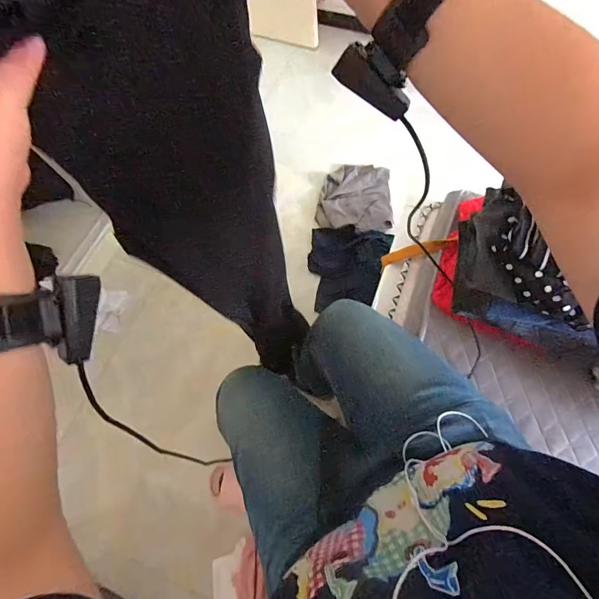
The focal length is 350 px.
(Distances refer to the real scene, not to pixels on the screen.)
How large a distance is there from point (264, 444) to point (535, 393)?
1.717 feet

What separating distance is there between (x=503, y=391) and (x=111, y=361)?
3.939ft

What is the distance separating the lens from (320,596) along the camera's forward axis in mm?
253

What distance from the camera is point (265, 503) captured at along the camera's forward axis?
600mm

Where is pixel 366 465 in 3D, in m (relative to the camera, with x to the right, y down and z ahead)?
(0.104, 0.250, 0.545)

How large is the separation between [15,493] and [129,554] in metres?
0.963

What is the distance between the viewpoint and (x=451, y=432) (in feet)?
1.665

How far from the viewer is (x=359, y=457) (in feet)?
1.831

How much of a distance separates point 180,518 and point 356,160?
1372mm

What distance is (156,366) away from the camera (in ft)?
4.204

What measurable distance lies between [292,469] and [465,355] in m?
0.398

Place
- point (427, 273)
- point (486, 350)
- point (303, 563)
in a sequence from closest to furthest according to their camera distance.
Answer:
point (303, 563)
point (486, 350)
point (427, 273)

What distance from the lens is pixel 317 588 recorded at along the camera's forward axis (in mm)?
262

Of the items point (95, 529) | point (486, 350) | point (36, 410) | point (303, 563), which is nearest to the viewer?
point (36, 410)

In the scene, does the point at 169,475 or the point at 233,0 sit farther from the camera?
the point at 169,475

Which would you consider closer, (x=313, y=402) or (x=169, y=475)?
(x=313, y=402)

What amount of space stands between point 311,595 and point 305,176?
1.337 meters

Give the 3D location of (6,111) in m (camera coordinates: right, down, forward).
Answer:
(-0.196, -0.128, 0.247)

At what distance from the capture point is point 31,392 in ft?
0.871

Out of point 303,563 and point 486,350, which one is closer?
point 303,563

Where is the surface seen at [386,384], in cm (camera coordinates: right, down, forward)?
(14.8, 13.9, 58.8)

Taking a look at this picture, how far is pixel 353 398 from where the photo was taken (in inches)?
24.03

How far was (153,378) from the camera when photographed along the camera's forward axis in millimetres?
1273
